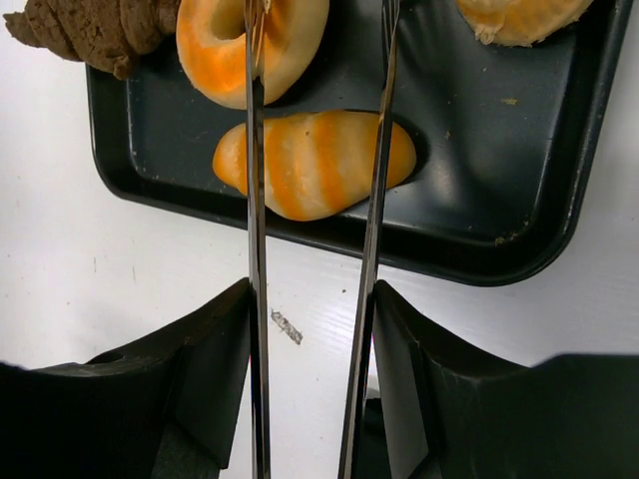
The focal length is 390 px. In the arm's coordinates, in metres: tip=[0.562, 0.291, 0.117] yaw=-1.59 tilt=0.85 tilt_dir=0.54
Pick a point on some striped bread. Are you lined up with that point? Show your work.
Striped bread: at (315, 165)
Where the gripper would land, going straight down: (387, 252)
Offset right in the image ≈ -0.033 m
Offset up in the image ≈ 0.045 m
Image right, in the arm's axes = (cos(yaw), sin(yaw)) = (cos(-1.59), sin(-1.59)) = (-0.019, -1.000)
Image up, in the arm's axes = (-sin(yaw), cos(yaw)) = (1.000, -0.019)
Move = offset right × image right + offset up × image up = -0.033 × (-0.019, -1.000) + 0.045 × (1.000, -0.019) = (0.046, 0.032) m
Goal = tip + move = (0.562, 0.291) + (0.046, 0.032) = (0.608, 0.323) m
Distance to move = √(0.046² + 0.032²) = 0.056 m
Lined up (within 0.02 m)? 0.056 ≥ 0.02, so no
